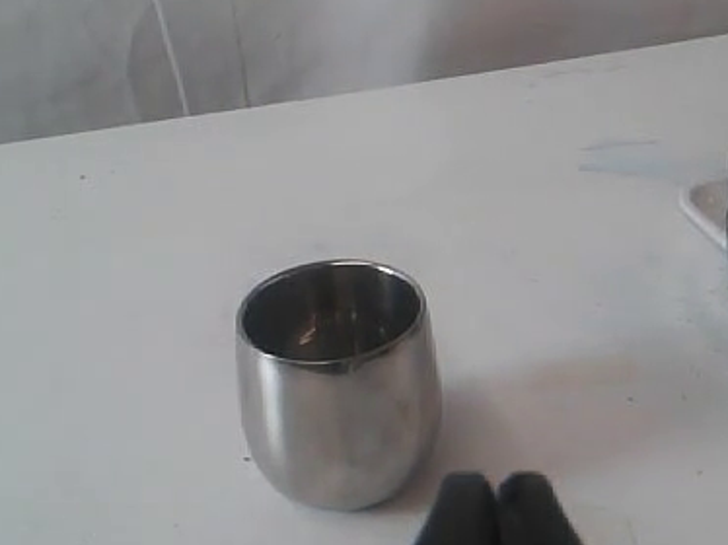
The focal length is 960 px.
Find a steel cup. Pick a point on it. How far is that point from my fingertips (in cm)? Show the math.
Where the fingertips would meet: at (495, 543), depth ~ 12.0 cm
Steel cup: at (337, 380), depth ~ 31.3 cm
Forward = object depth - fingertip depth = 31.3 - 12.0 = 19.3 cm
Right of the fingertips ~ -4.9 cm
Down from the fingertips ~ -0.2 cm
Straight-line distance = sqrt(forward**2 + right**2 + down**2) = sqrt(19.3**2 + (-4.9)**2 + (-0.2)**2) = 19.9 cm
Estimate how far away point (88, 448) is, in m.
0.384
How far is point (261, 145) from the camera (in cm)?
65.7
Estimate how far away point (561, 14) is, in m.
0.819
